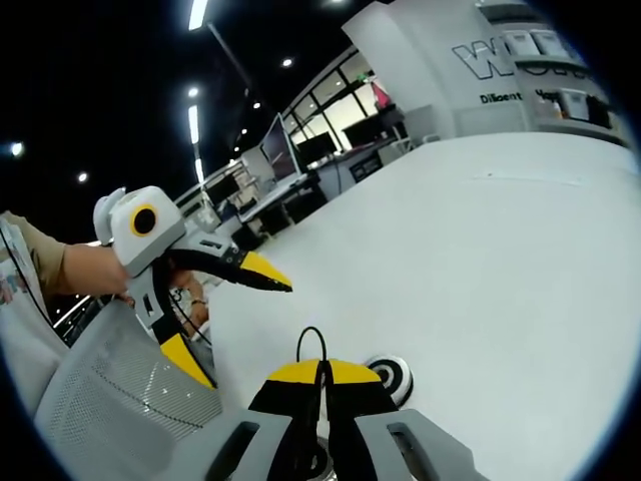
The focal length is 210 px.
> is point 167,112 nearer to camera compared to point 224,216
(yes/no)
yes
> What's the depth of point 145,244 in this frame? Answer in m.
0.14 m
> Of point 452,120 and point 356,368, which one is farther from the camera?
point 452,120
